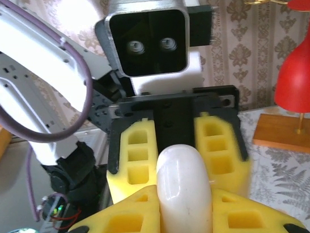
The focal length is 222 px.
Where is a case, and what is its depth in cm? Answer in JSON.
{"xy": [183, 195], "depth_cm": 7.4}
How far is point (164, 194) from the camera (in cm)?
7.6
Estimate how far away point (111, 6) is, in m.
0.113
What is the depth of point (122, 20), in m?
0.110
